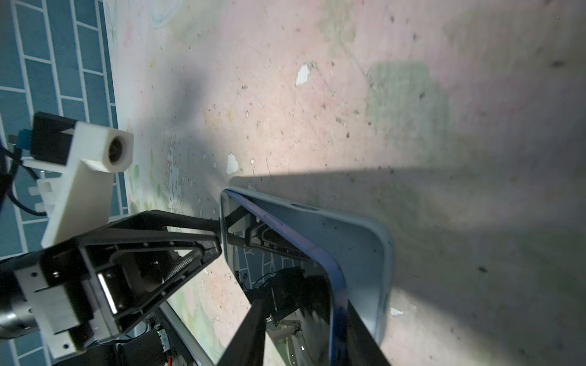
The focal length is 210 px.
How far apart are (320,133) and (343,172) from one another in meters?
0.027

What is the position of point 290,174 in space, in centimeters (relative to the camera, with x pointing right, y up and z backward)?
(-0.5, 1.1, -14.6)

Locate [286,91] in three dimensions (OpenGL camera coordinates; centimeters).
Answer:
(-0.8, 6.4, -14.0)

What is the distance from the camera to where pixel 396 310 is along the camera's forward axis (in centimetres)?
10.8

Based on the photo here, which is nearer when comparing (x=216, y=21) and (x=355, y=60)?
(x=355, y=60)

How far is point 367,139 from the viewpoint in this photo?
0.354 feet

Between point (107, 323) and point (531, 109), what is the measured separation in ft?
0.731

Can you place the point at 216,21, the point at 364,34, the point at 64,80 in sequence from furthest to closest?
the point at 64,80 > the point at 216,21 > the point at 364,34

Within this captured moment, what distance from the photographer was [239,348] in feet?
0.219

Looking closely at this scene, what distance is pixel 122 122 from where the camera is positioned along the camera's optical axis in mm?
454

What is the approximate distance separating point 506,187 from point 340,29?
0.337ft

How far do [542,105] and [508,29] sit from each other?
0.028 metres

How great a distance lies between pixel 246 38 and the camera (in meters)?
0.160

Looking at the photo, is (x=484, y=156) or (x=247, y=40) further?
(x=247, y=40)

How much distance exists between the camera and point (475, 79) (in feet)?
0.258

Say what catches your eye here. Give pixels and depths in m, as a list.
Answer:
- pale blue phone case (358, 250): 0.117 m

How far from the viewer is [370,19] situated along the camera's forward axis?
0.329 feet

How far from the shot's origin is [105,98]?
503 millimetres
